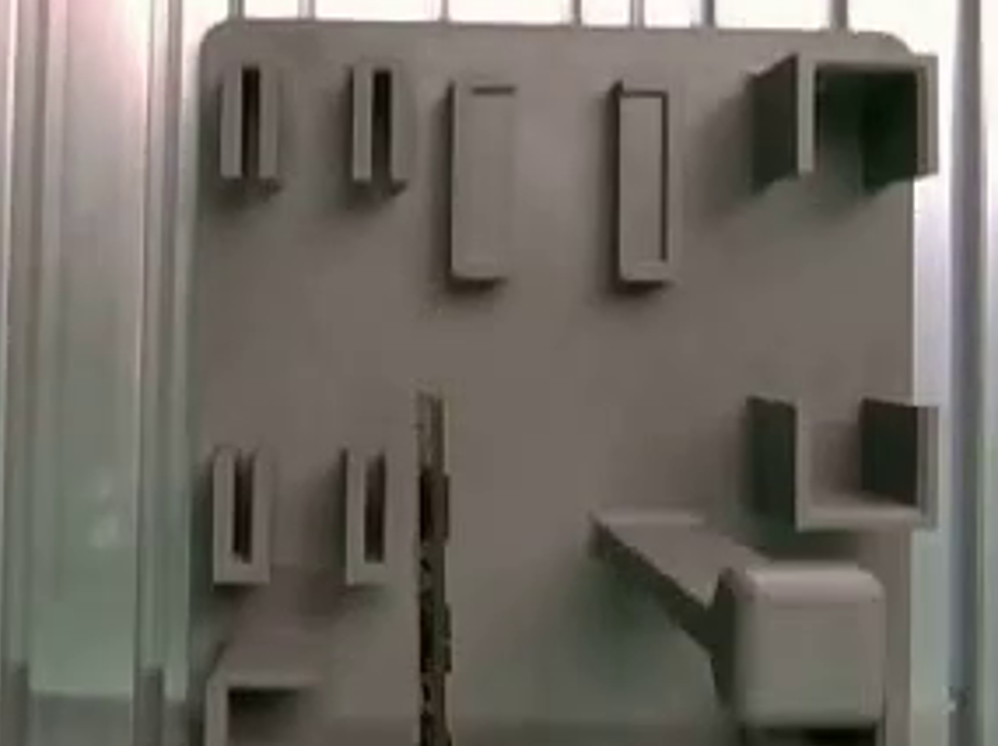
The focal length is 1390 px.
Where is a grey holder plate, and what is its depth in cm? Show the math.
Location: (621, 239)
Opposite edges: (194, 404), (919, 404)
Apparent span = 919 - 194 = 725 px
True span: about 19.9 cm
Distance from the camera = focal length * true span / apparent span = 1390 * 19.9 / 725 = 38.2 cm
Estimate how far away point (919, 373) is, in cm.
40.7
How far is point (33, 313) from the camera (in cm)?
40.6
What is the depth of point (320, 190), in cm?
40.2
